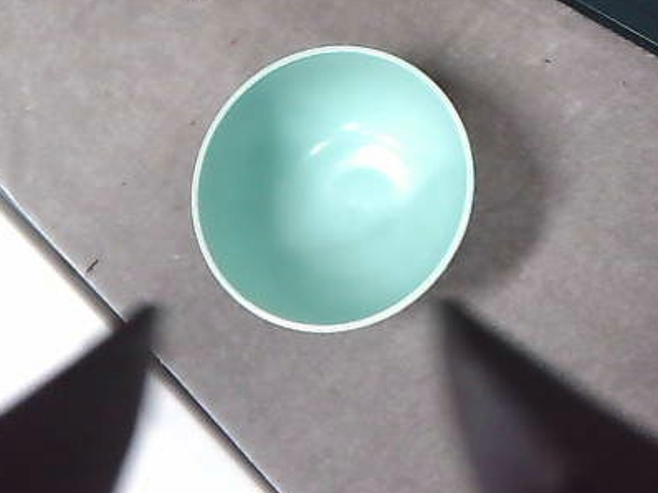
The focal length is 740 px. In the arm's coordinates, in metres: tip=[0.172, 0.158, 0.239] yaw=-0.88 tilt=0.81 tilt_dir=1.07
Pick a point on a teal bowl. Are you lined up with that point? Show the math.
Teal bowl: at (331, 187)
Where the gripper would land if lowered vertically: (480, 393)
Offset right in the picture: about -0.061 m
Offset up in the picture: about 0.092 m
Picture right, in the arm's axes = (cos(yaw), sin(yaw)) = (cos(-0.88), sin(-0.88)) = (0.637, -0.771)
Picture up, in the arm's axes = (-sin(yaw), cos(yaw)) = (0.771, 0.637)
Move = offset right * picture right + offset up * picture up = -0.061 * (0.637, -0.771) + 0.092 * (0.771, 0.637) = (0.032, 0.106) m
New position = tip + move = (0.172, 0.158) + (0.032, 0.106) = (0.204, 0.264) m
Distance to move = sqrt(0.032^2 + 0.106^2) = 0.111 m
Lined up (within 0.02 m)? 0.111 >= 0.02, so no
